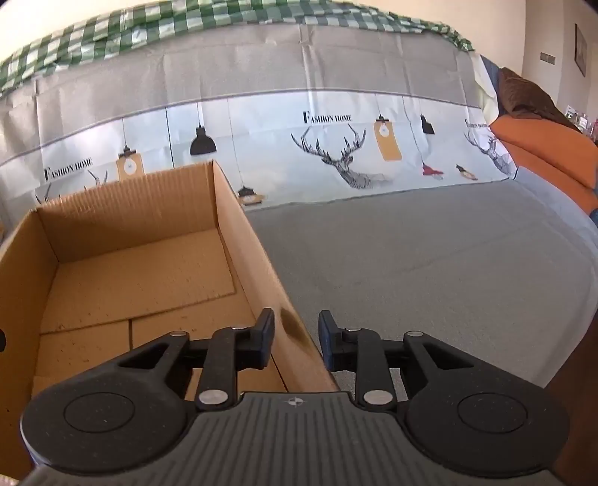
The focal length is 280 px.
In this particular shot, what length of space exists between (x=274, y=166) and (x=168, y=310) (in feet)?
1.35

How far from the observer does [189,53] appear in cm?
46.2

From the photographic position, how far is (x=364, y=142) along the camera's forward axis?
64.6cm

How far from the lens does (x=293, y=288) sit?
34.1 cm

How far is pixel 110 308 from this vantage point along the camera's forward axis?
0.27m

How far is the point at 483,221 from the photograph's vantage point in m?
0.49

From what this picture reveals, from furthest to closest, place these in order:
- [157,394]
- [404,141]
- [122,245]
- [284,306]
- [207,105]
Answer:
1. [404,141]
2. [207,105]
3. [122,245]
4. [284,306]
5. [157,394]

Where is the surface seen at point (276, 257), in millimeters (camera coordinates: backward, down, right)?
(-388, 9, -27)

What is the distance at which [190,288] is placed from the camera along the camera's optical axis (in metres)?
0.30

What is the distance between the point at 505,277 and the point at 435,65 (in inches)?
29.16

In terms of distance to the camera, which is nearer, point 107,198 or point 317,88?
point 107,198

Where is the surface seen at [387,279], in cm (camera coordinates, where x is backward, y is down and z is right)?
(-35.6, 3.9, 12.2)

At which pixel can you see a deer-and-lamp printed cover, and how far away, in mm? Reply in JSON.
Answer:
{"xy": [336, 157], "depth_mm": 627}

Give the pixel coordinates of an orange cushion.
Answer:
(545, 149)

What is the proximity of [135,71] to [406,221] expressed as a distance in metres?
0.63

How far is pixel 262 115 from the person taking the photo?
0.57m

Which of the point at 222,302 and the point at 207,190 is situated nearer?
the point at 222,302

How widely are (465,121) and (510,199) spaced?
36.6 cm

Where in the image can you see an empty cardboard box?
(22, 299)

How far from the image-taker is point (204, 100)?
0.52 m
